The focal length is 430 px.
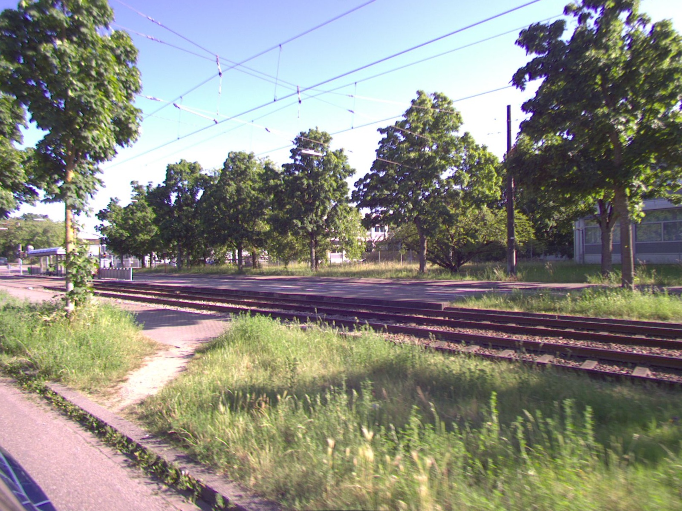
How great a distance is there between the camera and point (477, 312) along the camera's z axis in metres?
12.3

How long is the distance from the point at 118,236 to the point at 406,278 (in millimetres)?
47755

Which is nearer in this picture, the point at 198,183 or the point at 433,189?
the point at 433,189

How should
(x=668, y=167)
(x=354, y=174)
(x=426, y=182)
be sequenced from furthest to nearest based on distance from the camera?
(x=354, y=174)
(x=426, y=182)
(x=668, y=167)

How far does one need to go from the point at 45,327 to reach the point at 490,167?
89.0ft

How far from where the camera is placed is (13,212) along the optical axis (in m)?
15.8

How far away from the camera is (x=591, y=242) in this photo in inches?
1458

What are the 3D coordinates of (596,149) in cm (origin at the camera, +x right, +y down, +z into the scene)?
(730, -295, 1209)

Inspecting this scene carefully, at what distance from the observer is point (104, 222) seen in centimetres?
7383

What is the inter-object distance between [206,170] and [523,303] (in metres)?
46.9

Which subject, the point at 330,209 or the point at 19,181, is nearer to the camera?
the point at 19,181

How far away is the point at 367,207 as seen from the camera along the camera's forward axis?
3044 cm

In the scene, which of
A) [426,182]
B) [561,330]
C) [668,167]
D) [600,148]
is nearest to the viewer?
[561,330]

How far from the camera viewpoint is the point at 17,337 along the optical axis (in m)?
6.82

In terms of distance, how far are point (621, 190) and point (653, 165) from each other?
1.02 meters

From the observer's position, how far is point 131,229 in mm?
64743

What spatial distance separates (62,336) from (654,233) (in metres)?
39.1

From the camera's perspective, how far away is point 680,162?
10594mm

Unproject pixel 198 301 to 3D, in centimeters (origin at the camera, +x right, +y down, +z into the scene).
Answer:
(-606, 189, 1816)

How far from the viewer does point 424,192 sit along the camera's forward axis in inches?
1158

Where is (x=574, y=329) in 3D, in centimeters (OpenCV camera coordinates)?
(535, 166, 970)

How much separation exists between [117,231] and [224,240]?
32292 millimetres

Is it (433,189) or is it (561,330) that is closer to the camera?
(561,330)
